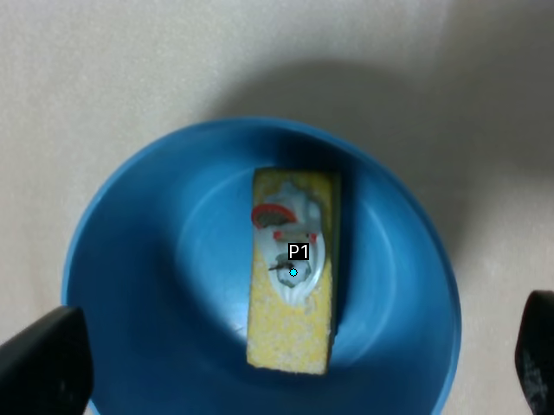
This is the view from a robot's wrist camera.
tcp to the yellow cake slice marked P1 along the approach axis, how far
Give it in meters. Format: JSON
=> {"result_m": 0.036}
